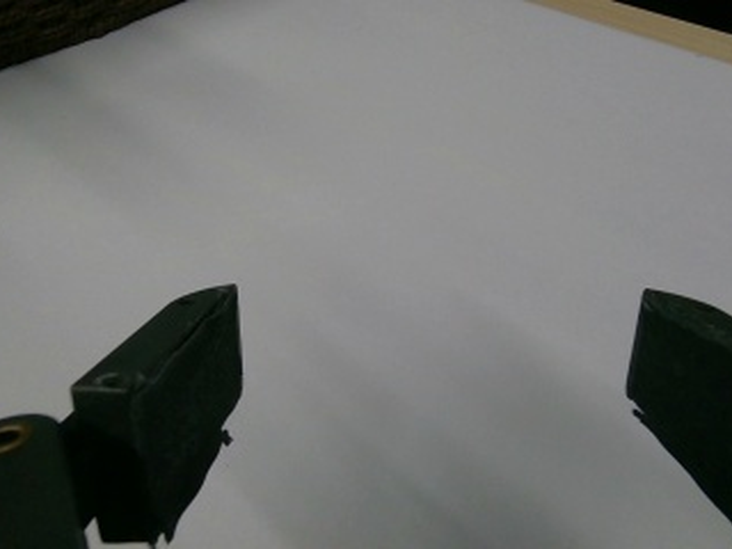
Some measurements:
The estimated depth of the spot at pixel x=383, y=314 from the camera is 0.211 meters.
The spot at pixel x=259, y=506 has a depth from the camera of 0.167 meters.
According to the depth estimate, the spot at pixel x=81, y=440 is 0.066 meters from the camera.
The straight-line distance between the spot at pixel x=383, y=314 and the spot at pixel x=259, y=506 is 0.086 meters.
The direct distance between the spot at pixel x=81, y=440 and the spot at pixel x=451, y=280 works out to 0.174 meters.
